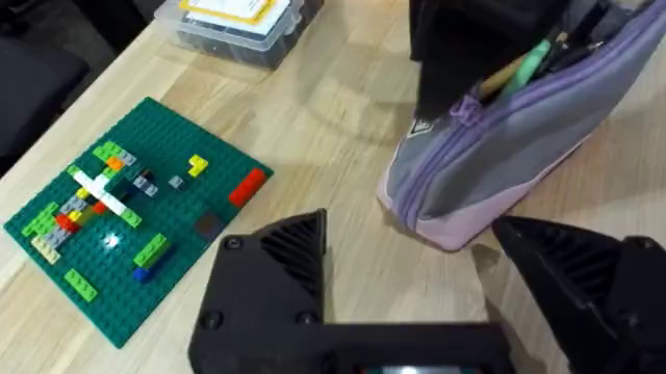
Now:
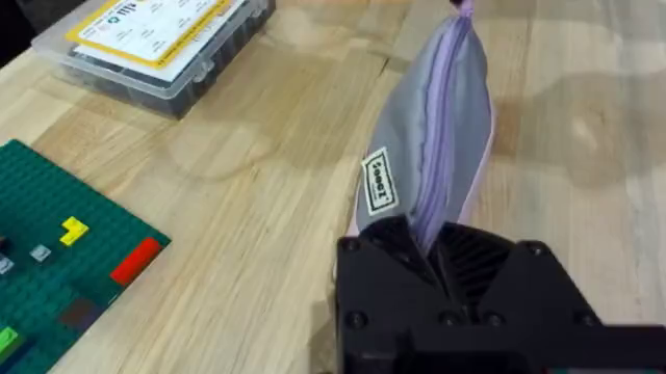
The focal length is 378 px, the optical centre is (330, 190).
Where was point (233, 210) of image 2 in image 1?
[324, 145]
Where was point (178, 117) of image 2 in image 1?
[272, 69]
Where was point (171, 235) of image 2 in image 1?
[273, 167]
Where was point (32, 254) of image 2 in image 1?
[170, 182]
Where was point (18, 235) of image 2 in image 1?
[157, 169]
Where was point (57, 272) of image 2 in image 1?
[189, 196]
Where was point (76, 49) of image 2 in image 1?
[188, 15]
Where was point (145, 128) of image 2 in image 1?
[246, 80]
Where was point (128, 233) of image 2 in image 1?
[239, 166]
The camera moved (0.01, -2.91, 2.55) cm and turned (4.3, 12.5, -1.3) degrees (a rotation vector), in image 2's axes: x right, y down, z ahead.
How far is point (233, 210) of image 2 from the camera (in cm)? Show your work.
Same point in image 1: (324, 145)
Lens distortion: small
Without the rotation = (324, 145) rotated by (-4.3, -12.5, 1.3) degrees = (241, 172)
Shift in y = 172 - 210 = -38 px
Pixels from centre = 172 - 190 = -18 px
Depth = (focal length * move down - pixels from centre * move ahead) / shift = (378 * (-2.91) - (-18) * 2.55) / (-38) = (-1099.98 - (-45.9)) / (-38) = -1054.08 / (-38) = 27.7 cm
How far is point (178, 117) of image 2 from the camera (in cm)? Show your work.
Same point in image 1: (272, 69)
Lens distortion: small
Without the rotation = (272, 69) rotated by (-4.3, -12.5, 1.3) degrees = (188, 91)
Shift in y = 91 - 117 = -26 px
Pixels from centre = 91 - 190 = -99 px
Depth = (focal length * move down - pixels from centre * move ahead) / shift = (378 * (-2.91) - (-99) * 2.55) / (-26) = (-1099.98 - (-252.45)) / (-26) = -847.53 / (-26) = 32.6 cm
